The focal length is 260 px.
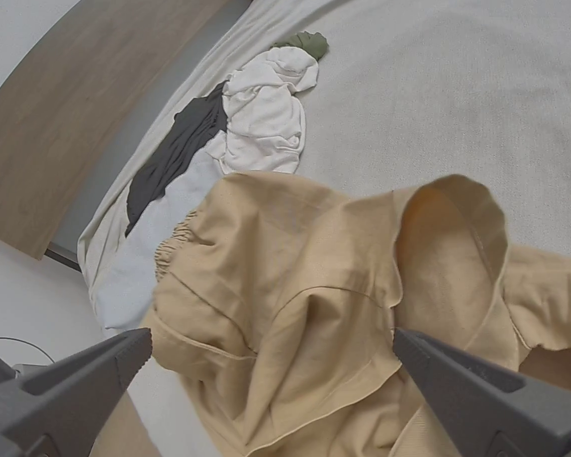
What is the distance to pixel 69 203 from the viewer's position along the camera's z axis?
64.7cm

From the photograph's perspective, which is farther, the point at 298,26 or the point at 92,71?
the point at 92,71

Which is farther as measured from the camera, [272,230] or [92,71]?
[92,71]

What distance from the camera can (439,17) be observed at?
0.822 ft

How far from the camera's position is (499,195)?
0.157 meters

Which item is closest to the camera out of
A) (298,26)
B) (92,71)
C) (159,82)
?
(298,26)

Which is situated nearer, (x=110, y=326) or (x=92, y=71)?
(x=110, y=326)

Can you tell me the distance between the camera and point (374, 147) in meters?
0.242

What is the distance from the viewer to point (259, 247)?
20.3 centimetres

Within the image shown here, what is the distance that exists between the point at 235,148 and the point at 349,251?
0.854 feet

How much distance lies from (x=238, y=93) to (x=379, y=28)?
0.241 meters

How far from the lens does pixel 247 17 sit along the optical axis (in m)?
0.789

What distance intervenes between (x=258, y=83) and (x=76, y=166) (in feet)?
2.221

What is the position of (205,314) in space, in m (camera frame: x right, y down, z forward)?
(-0.049, 0.054, 0.154)

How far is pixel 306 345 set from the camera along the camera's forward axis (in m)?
0.143

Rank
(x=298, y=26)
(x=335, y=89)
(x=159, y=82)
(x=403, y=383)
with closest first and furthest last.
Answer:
(x=403, y=383) < (x=335, y=89) < (x=298, y=26) < (x=159, y=82)

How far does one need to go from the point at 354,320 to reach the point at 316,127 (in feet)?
0.782

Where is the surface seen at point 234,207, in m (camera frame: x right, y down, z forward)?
(-0.038, -0.015, 0.191)

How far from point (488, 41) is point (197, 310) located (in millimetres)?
374

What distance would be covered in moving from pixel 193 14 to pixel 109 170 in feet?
2.238

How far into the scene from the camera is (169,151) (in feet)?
1.482

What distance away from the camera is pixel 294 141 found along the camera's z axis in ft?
0.993

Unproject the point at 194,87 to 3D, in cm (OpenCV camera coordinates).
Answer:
(-28.0, -43.3, 70.7)
